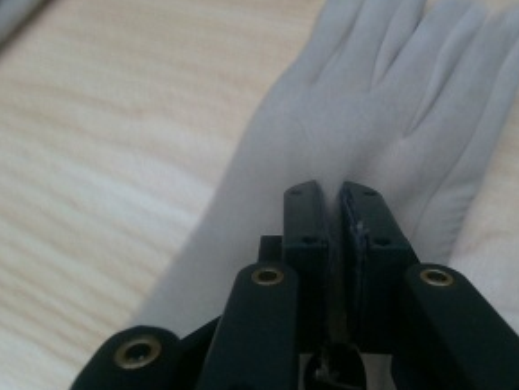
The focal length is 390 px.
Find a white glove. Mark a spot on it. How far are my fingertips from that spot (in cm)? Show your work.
Where the fingertips would meet: pixel (320, 229), depth ≈ 11.2 cm
White glove: pixel (381, 114), depth ≈ 11.9 cm
Ahead = object depth − fingertip depth = 11.9 − 11.2 = 0.7 cm
Right of the fingertips ≈ 1.9 cm
Down from the fingertips ≈ -3.5 cm
Straight-line distance = √(ahead² + right² + down²) = √(0.7² + 1.9² + (-3.5)²) = 4.0 cm
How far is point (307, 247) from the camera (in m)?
0.075
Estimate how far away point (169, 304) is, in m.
0.099
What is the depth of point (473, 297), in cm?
6.5
